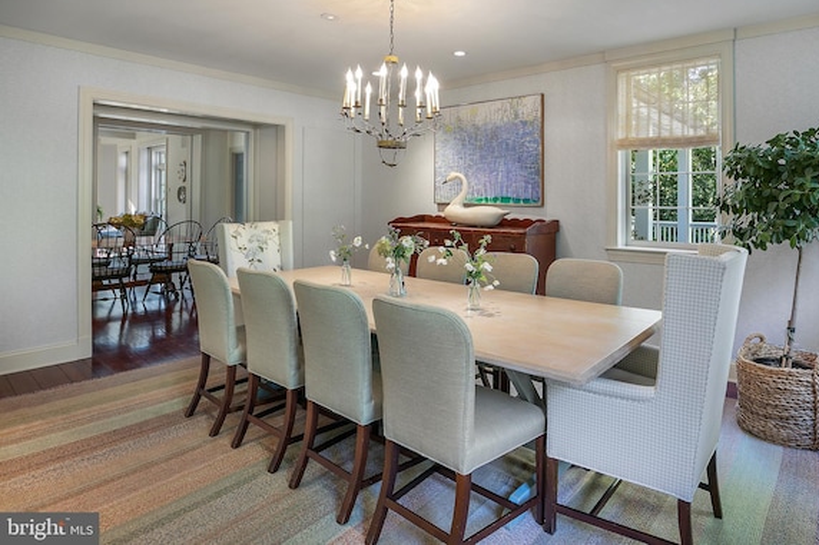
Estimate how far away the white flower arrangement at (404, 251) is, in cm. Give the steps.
Edge pixels: (417, 233), (391, 271)
Actual span ≈ 24.9 cm
Span in the image = √((417 - 391)² + (271 - 233)²) = 46 px
Focal length ≈ 520 px
Depth = focal length × actual span / span in the image = 520 × 24.9 / 46 = 281.5 cm
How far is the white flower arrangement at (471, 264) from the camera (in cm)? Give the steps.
Edge pixels: (428, 260), (490, 260)
Actual span ≈ 29.9 cm
Span in the image = 490 - 428 = 62 px
Depth = focal length × actual span / span in the image = 520 × 29.9 / 62 = 250.8 cm
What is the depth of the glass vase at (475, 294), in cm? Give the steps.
Edge pixels: (474, 281), (474, 310)
Actual span ≈ 14.7 cm
Span in the image = 310 - 281 = 29 px
Depth = focal length × actual span / span in the image = 520 × 14.7 / 29 = 263.6 cm
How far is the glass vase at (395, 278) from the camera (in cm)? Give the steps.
Edge pixels: (392, 259), (393, 296)
Actual span ≈ 20.5 cm
Span in the image = √((393 - 392)² + (296 - 259)²) = 37 px
Depth = focal length × actual span / span in the image = 520 × 20.5 / 37 = 288.1 cm
